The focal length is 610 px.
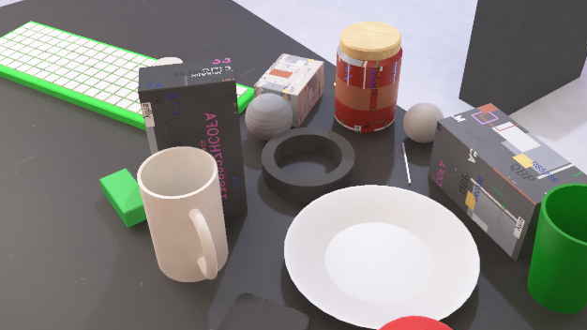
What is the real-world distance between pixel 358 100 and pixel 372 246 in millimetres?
189

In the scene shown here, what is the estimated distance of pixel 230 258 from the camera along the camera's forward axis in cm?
59.0

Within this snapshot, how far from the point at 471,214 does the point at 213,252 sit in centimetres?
27.7

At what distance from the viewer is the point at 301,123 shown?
0.759 m

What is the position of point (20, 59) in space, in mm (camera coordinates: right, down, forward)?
(-396, -153, 863)

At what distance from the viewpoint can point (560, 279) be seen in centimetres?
50.8

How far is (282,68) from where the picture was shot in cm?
76.7

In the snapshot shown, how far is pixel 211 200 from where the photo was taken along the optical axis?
52.1 cm

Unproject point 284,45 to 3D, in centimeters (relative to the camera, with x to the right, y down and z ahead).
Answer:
(-1.4, -17.8, 91.0)

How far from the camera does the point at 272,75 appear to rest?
0.755m

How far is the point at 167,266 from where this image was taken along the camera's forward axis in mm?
561

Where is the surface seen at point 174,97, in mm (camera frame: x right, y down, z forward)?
(-105, -59, 532)

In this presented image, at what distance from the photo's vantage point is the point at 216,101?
54.2 centimetres

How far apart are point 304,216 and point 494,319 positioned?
0.198 metres

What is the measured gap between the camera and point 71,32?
96.0 cm
